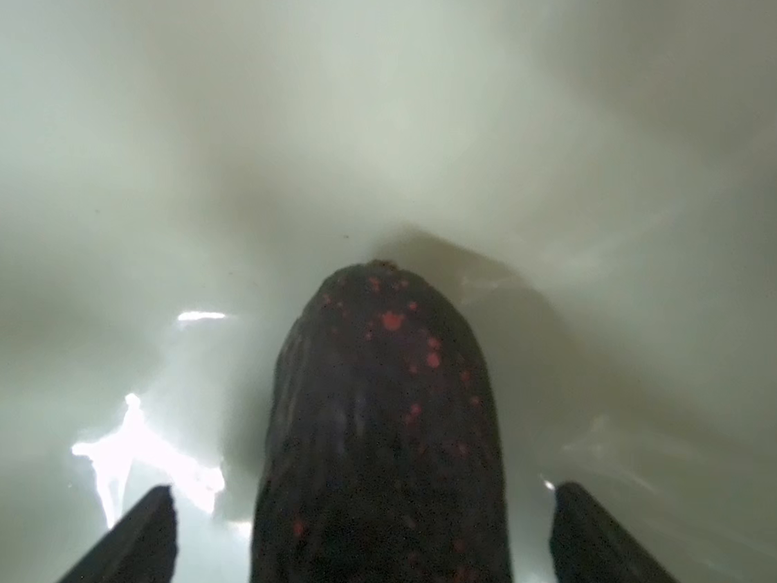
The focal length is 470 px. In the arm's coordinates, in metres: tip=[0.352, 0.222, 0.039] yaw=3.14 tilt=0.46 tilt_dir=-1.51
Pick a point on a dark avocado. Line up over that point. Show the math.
Dark avocado: at (380, 444)
Going straight down, the gripper lands at: (361, 508)
Offset right in the picture ≈ 0.004 m
Offset up in the picture ≈ 0.020 m
Picture right, in the arm's axes = (cos(yaw), sin(yaw)) = (cos(3.14), sin(3.14)) = (-1.000, 0.002)
Picture up, in the arm's axes = (-sin(yaw), cos(yaw)) = (-0.002, -1.000)
Move = offset right * picture right + offset up * picture up = 0.004 * (-1.000, 0.002) + 0.020 * (-0.002, -1.000) = (-0.004, -0.020) m
Goal = tip + move = (0.352, 0.222) + (-0.004, -0.020) = (0.348, 0.202) m
Distance to move = sqrt((-0.004)^2 + (-0.020)^2) = 0.02040 m
Already lined up (within 0.02 m)? 0.02040 >= 0.02, so no
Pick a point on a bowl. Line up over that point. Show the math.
Bowl: at (360, 84)
Going straight down, the gripper lands at: (361, 508)
Offset right in the picture ≈ 0.001 m
Offset up in the picture ≈ 0.075 m
Picture right, in the arm's axes = (cos(yaw), sin(yaw)) = (cos(3.14), sin(3.14)) = (-1.000, 0.002)
Picture up, in the arm's axes = (-sin(yaw), cos(yaw)) = (-0.002, -1.000)
Move = offset right * picture right + offset up * picture up = 0.001 * (-1.000, 0.002) + 0.075 * (-0.002, -1.000) = (-0.001, -0.075) m
Goal = tip + move = (0.352, 0.222) + (-0.001, -0.075) = (0.351, 0.147) m
Distance to move = sqrt((-0.001)^2 + (-0.075)^2) = 0.075 m
Already lined up (within 0.02 m)? 0.075 >= 0.02, so no
